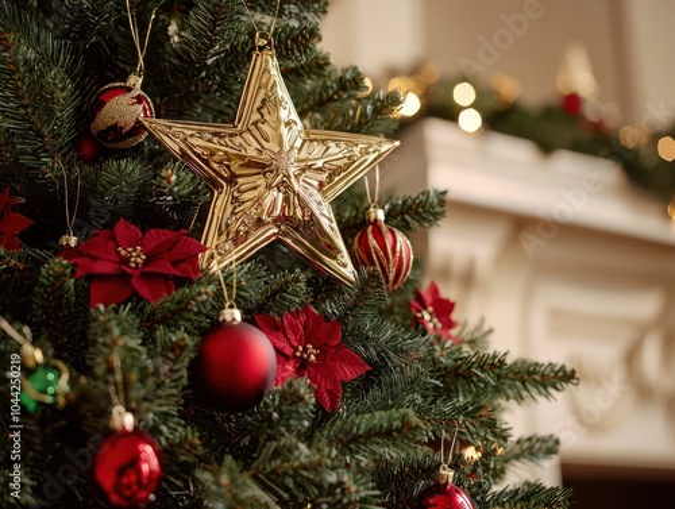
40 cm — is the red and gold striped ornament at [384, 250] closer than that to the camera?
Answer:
no
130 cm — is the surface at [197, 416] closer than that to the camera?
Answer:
yes
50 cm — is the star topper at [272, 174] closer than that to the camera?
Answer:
no
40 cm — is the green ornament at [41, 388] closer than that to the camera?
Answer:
no
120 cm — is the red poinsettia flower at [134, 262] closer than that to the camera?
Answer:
yes
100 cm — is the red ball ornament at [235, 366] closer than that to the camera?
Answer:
yes
